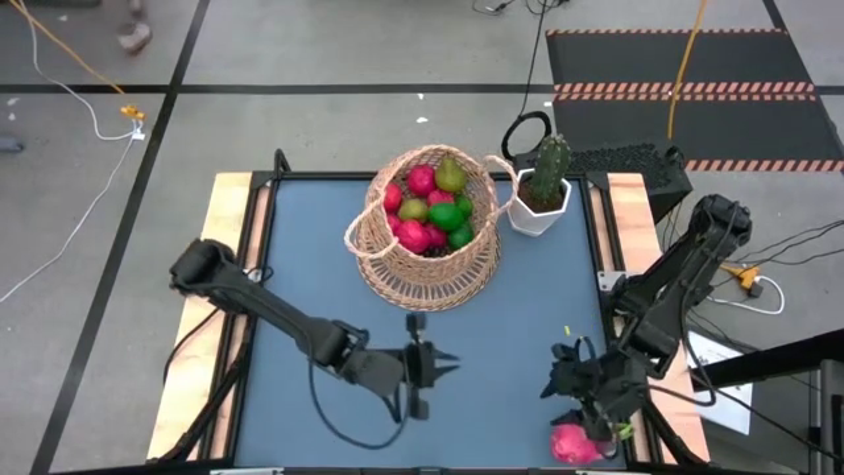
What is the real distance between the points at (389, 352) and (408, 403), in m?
0.100
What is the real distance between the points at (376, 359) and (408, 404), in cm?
15.7
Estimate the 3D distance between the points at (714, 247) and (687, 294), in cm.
8.5
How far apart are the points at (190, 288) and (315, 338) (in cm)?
20.4
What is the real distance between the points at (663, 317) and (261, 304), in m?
0.621
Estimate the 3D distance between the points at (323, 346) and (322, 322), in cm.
3.7
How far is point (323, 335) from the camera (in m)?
0.660
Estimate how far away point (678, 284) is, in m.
0.658
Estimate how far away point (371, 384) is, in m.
0.599
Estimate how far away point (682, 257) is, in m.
0.791
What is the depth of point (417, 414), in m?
0.688
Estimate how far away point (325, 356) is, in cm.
65.1
